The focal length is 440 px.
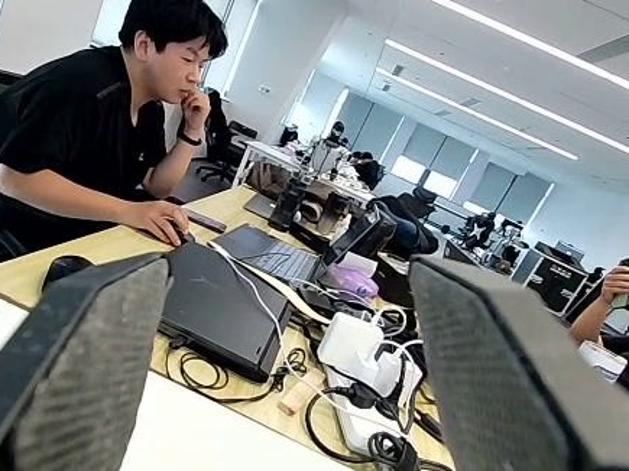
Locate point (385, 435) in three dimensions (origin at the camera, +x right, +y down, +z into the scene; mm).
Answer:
(84, 240, 522)

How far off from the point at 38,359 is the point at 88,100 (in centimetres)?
100.7

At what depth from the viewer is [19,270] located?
1.916 ft

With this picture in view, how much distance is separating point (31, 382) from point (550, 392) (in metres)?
0.07

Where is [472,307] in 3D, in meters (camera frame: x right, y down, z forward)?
(0.025, 0.012, 0.072)

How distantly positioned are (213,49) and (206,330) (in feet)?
2.18

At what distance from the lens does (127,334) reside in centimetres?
7.6

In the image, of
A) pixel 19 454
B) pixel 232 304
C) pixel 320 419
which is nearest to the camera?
pixel 19 454

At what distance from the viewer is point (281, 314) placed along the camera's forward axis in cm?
76.8

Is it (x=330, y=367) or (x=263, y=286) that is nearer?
(x=330, y=367)

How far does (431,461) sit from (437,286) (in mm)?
555

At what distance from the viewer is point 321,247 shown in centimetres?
141.6

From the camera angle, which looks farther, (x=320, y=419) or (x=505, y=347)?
(x=320, y=419)

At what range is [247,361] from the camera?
0.57 m

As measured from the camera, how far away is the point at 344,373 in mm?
619

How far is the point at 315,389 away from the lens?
24.16 inches

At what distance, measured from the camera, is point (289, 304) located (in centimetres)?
83.9

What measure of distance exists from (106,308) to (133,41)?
3.407 feet

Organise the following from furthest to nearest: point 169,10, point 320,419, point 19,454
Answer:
1. point 169,10
2. point 320,419
3. point 19,454

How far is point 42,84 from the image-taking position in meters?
0.89

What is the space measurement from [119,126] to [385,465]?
2.822 ft

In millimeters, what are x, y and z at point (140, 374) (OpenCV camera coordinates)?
(-34, 27, 83)

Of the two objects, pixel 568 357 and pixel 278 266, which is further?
pixel 278 266
